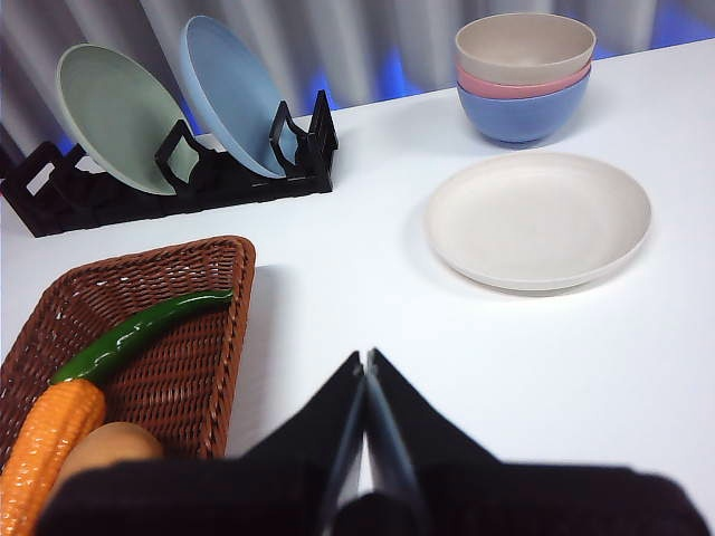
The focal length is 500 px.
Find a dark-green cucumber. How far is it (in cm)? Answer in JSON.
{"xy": [135, 333], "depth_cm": 42.8}
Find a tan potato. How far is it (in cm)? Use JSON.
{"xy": [106, 448], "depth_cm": 30.9}
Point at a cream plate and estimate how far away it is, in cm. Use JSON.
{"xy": [536, 218], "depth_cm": 49.6}
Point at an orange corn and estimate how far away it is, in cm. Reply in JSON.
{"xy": [45, 441], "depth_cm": 32.5}
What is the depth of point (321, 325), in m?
0.451
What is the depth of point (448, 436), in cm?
8.6
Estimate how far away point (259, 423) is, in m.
0.385
